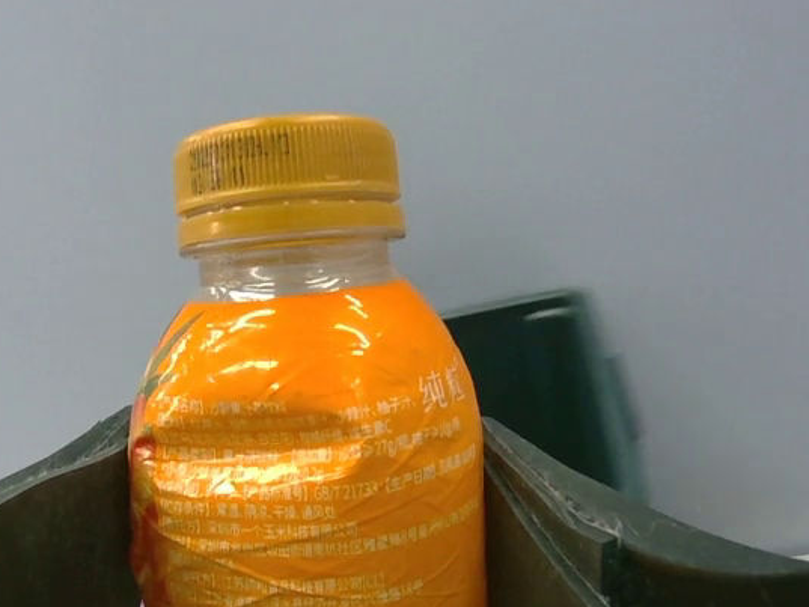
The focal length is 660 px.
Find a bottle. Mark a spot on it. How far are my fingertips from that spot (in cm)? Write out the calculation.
Where the fingertips would meet: pixel (308, 426), depth ≈ 14.9 cm
Bottle: pixel (311, 561), depth ≈ 8.9 cm
Forward = object depth - fingertip depth = 8.9 - 14.9 = -6.0 cm
Right of the fingertips ≈ 0.2 cm
Down from the fingertips ≈ 1.1 cm
Total distance = √(forward² + right² + down²) = √((-6.0)² + 0.2² + 1.1²) = 6.1 cm
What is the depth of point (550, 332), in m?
0.531
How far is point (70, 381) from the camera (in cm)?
66.8
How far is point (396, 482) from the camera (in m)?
0.091
